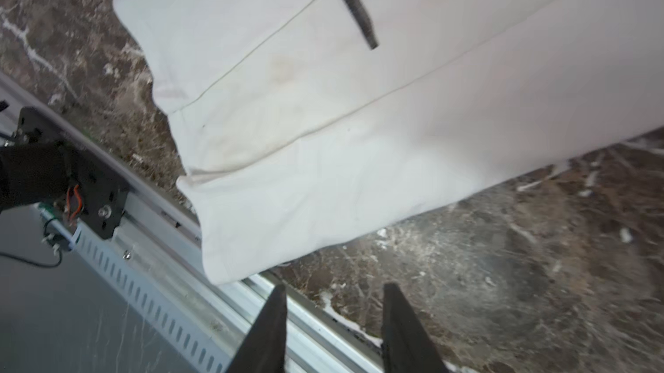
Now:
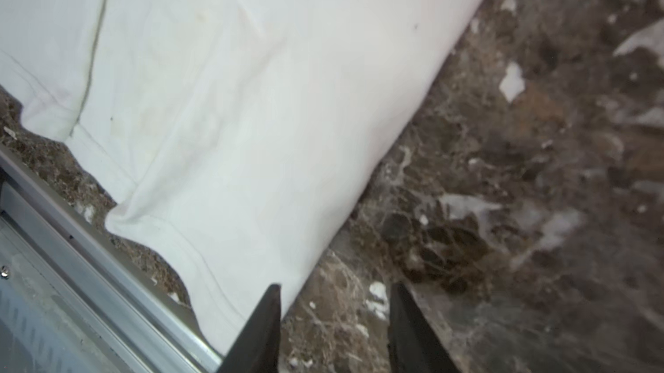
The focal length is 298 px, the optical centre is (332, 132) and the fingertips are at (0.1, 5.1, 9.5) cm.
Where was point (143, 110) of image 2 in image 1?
[222, 136]
